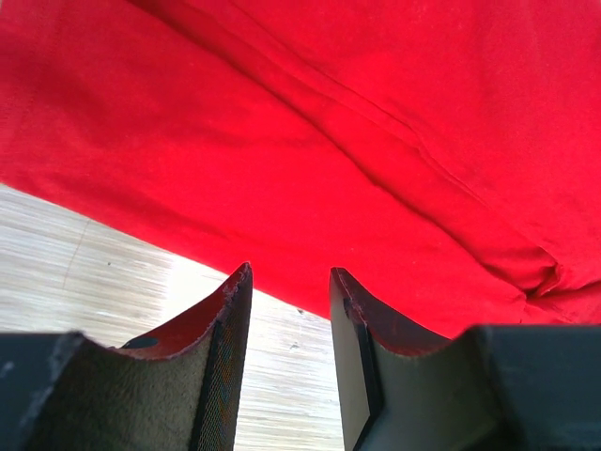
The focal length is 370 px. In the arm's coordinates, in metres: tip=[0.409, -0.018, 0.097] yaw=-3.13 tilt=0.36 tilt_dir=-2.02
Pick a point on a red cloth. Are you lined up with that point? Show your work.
Red cloth: at (406, 143)
Spot straight below the gripper: (271, 187)
Error right in the image ≈ 0.079 m
Error up in the image ≈ 0.024 m
Image right, in the arm's axes = (cos(yaw), sin(yaw)) = (cos(-3.13), sin(-3.13)) = (-1.000, -0.012)
Image up, in the arm's axes = (-sin(yaw), cos(yaw)) = (0.012, -1.000)
Move = error right × image right + error up × image up = 0.079 × (-1.000, -0.012) + 0.024 × (0.012, -1.000) = (-0.079, -0.025) m
Target = tip + move = (0.409, -0.018) + (-0.079, -0.025) = (0.330, -0.043) m
Distance to move = √((-0.079)² + (-0.025)²) = 0.083 m
Lined up (within 0.02 m)? 0.083 ≥ 0.02, so no
